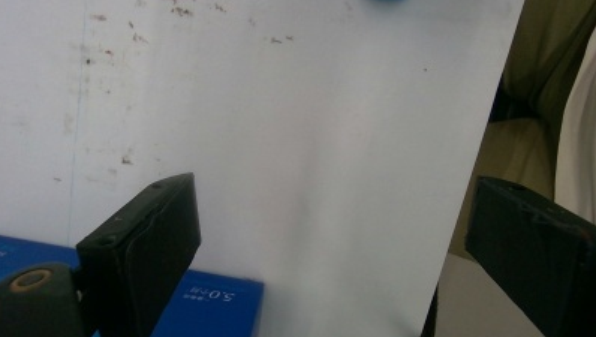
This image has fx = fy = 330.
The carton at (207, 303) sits 0.225 meters from the camera.
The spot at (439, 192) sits 0.246 meters from the camera.
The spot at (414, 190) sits 0.246 meters from the camera.
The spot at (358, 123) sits 0.238 meters from the camera.
